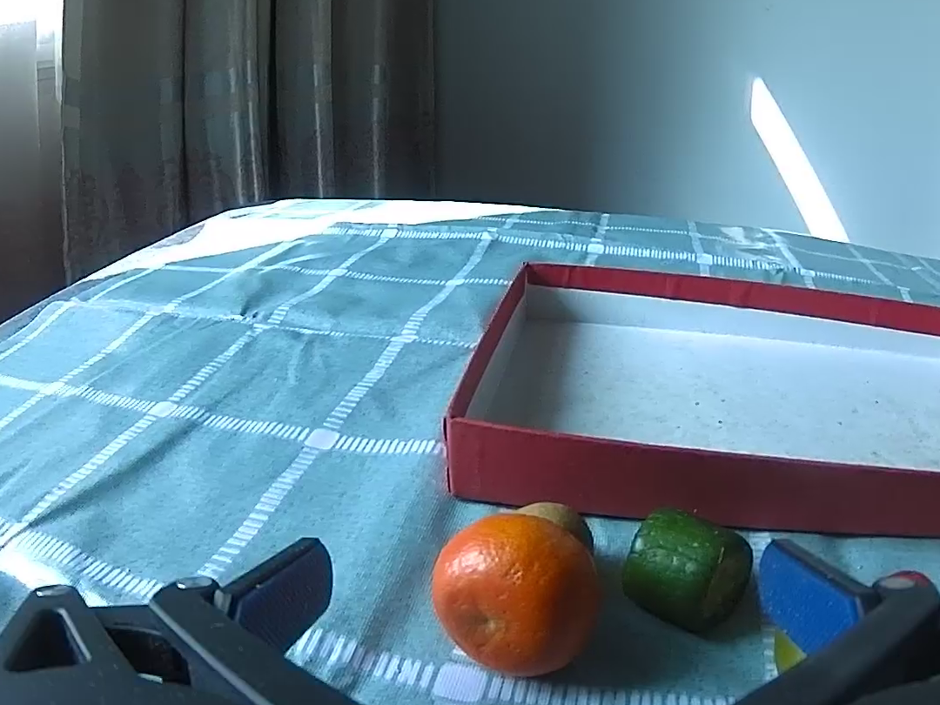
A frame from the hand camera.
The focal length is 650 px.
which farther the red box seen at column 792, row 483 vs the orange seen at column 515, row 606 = the red box
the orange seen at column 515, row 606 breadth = 4.3 cm
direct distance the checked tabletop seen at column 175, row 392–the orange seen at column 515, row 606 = 23.0 cm
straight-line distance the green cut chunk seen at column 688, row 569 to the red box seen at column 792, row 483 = 5.8 cm
